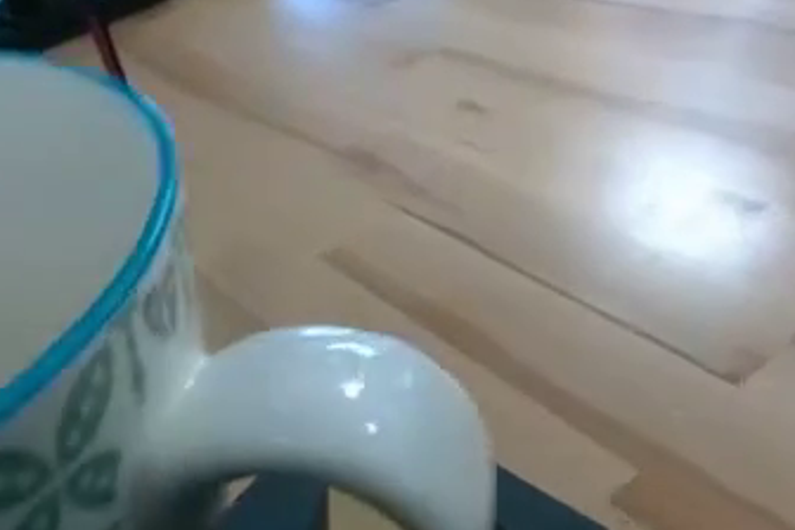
left-right and up-down from the gripper's centerline to the white handle seen at column 363, row 448	Left: 0.7 cm; up: 2.0 cm
depth of the white handle seen at column 363, row 448	7.4 cm
